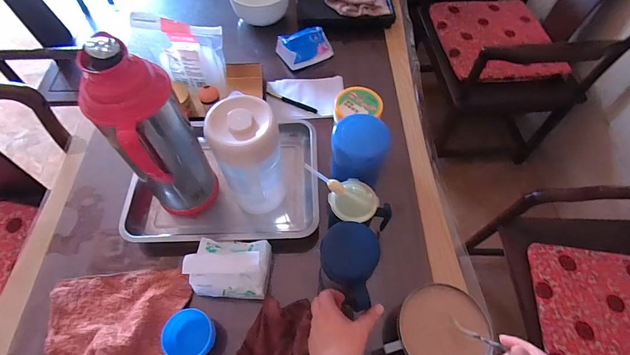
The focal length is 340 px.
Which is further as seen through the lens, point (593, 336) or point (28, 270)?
point (593, 336)

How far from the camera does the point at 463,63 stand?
136.1 cm

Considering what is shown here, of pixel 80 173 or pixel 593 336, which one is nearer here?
pixel 80 173

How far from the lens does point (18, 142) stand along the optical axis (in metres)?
1.811

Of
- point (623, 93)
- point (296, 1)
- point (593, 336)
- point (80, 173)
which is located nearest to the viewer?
point (80, 173)

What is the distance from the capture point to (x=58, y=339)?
0.599 metres

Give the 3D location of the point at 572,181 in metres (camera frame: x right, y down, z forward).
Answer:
(1.179, 0.019, 1.563)

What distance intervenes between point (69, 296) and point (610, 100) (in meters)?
1.801

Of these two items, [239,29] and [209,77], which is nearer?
[209,77]

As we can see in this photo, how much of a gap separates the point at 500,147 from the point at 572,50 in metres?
0.614

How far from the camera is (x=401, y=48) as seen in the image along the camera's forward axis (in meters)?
1.032

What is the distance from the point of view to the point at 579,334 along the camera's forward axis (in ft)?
2.896

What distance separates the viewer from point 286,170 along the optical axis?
79.1cm

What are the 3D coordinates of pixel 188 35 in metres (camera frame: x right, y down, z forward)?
(-0.289, -0.324, 0.780)

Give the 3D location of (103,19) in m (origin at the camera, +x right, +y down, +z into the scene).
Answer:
(-1.107, -0.826, 1.789)

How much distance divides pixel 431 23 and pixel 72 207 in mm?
1525

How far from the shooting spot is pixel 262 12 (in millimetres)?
1075

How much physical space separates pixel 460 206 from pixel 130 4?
203.4 cm

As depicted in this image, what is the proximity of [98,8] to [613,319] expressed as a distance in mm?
2440

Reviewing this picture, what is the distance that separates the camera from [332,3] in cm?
106.6

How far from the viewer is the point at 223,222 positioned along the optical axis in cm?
76.8

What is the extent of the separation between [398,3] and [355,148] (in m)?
0.774

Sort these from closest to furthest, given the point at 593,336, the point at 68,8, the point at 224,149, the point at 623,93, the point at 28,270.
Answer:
the point at 224,149, the point at 28,270, the point at 593,336, the point at 623,93, the point at 68,8
